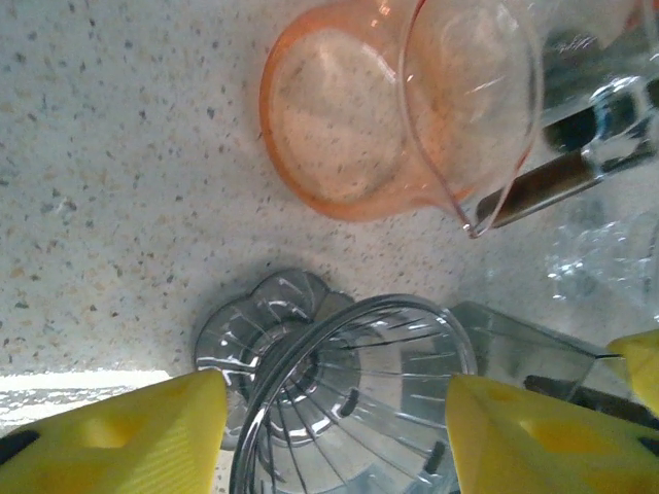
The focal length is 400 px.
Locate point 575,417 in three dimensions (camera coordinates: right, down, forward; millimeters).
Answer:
(42, 29, 68)

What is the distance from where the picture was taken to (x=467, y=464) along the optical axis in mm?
79

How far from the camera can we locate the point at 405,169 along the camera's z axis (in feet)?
0.787

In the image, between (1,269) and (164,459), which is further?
(1,269)

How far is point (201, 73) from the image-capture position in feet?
0.559

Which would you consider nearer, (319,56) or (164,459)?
(164,459)

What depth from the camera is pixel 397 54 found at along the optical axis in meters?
0.224

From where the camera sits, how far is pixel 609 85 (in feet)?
0.597

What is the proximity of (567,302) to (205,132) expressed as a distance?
0.350 metres

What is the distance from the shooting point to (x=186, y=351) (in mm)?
182

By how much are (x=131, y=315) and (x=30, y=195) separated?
59 millimetres

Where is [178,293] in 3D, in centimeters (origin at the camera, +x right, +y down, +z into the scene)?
(-6.7, 2.1, 17.7)

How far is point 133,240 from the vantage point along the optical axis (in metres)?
0.164

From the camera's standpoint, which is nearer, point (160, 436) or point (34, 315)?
point (160, 436)

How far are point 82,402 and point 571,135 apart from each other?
363mm

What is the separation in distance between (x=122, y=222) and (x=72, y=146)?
0.033 metres

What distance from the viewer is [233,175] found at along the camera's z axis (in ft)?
0.603
